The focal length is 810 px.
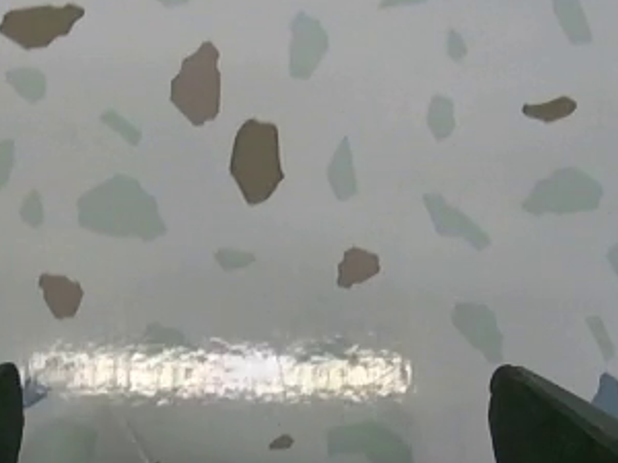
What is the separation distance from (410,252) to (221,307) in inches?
1.82

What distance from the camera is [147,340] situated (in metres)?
0.17

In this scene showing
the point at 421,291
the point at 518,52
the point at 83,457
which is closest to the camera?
the point at 83,457

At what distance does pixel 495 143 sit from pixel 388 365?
0.06m

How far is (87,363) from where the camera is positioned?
0.562 ft

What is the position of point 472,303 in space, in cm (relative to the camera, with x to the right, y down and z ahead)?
(3.8, 1.7, 19.0)

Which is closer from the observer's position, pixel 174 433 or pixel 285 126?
pixel 174 433

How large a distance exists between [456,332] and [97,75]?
0.10 metres

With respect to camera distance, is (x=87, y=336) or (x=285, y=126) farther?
(x=285, y=126)

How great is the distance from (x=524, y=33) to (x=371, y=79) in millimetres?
43

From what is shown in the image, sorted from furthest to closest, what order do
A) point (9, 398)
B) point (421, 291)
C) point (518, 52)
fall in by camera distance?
1. point (518, 52)
2. point (421, 291)
3. point (9, 398)

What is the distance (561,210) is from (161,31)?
0.11 metres

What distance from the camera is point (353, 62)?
202mm

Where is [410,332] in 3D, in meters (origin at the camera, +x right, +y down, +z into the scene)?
(0.023, 0.023, 0.186)

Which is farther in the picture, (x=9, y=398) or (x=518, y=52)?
(x=518, y=52)

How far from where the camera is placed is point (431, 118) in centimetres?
20.2

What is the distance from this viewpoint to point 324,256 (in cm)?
18.7

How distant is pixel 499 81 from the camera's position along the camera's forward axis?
0.21m

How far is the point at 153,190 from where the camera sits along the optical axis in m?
0.18

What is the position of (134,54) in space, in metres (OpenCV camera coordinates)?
(-0.041, -0.042, 0.193)

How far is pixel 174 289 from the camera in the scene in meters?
0.18

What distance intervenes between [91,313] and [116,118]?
0.152 ft

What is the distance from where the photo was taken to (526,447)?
130 mm
